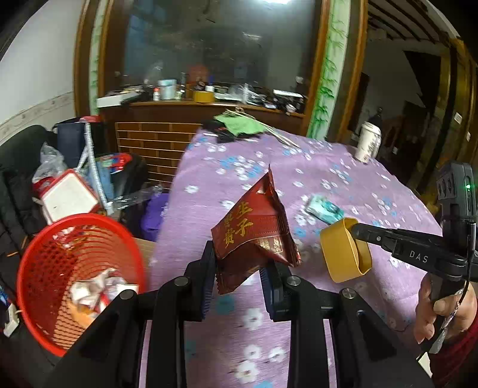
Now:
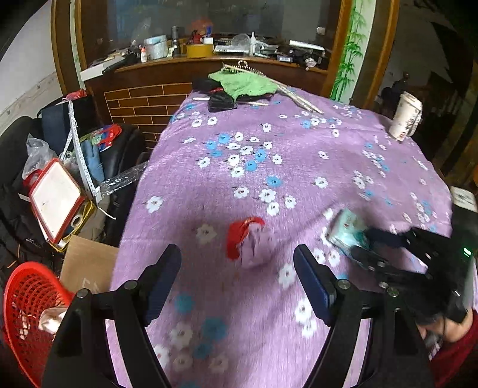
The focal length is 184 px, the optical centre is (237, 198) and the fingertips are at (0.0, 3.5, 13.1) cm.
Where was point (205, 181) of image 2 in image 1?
[224, 181]
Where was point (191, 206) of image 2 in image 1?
[217, 191]
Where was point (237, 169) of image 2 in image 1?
[243, 176]
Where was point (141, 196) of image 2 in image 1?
[180, 186]
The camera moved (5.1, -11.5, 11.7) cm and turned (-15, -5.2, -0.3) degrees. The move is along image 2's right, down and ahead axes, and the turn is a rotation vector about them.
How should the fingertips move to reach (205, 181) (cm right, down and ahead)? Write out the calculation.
Same point in image 1: (224, 181)
Lens distortion: small
Without the rotation = (224, 181) rotated by (15, 5.2, 0.3) degrees = (241, 130)
Parallax in y = 130 - 181 = -51 px
Pixels from centre = 130 - 198 = -68 px
Depth = (focal length * move down - pixels from centre * move ahead) / parallax = (184 * (-11.5) - (-68) * 11.7) / (-51) = (-2116 - (-795.6)) / (-51) = -1320.4 / (-51) = 25.9 cm
Right of the camera = (x - centre x) * depth / focal length = (205 - 237) * 25.9 / 184 = -4.5 cm
Down from the camera = (y - centre y) * depth / focal length = (181 - 198) * 25.9 / 184 = -2.4 cm
Offset = (right, down, depth) - fingertips = (-4.5, -2.4, 25.9) - (0.0, 3.5, 13.1) = (-4.5, -5.9, 12.8) cm
Between the fingers? no
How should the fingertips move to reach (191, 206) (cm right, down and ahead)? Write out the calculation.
Same point in image 1: (217, 191)
Lens distortion: small
Without the rotation = (217, 191) rotated by (15, 5.2, 0.3) degrees = (234, 141)
Parallax in y = 141 - 206 = -65 px
Pixels from centre = 141 - 198 = -57 px
Depth = (focal length * move down - pixels from centre * move ahead) / parallax = (184 * (-11.5) - (-57) * 11.7) / (-65) = (-2116 - (-666.9)) / (-65) = -1449.1 / (-65) = 22.3 cm
Right of the camera = (x - centre x) * depth / focal length = (191 - 237) * 22.3 / 184 = -5.6 cm
Down from the camera = (y - centre y) * depth / focal length = (206 - 198) * 22.3 / 184 = 1.0 cm
Offset = (right, down, depth) - fingertips = (-5.6, 1.0, 22.3) - (0.0, 3.5, 13.1) = (-5.6, -2.5, 9.2) cm
Between the fingers? no
